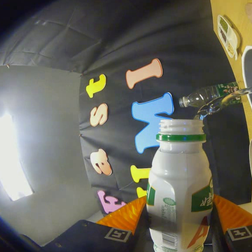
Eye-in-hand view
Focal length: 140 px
Query: Depth of pixel [100, 146] from the viewer?
a) 0.243 meters b) 2.414 meters c) 1.123 meters d) 0.522 meters
Result: c
Query: Which has the larger depth value, pixel [151, 121] or the bottle at [180, 193]?
a) pixel [151, 121] b) the bottle at [180, 193]
Result: a
Query: Not the pixel distance, the real one: how far is pixel [100, 146] from the bottle at [180, 193]?
a) 1.078 meters b) 1.548 meters
Result: a
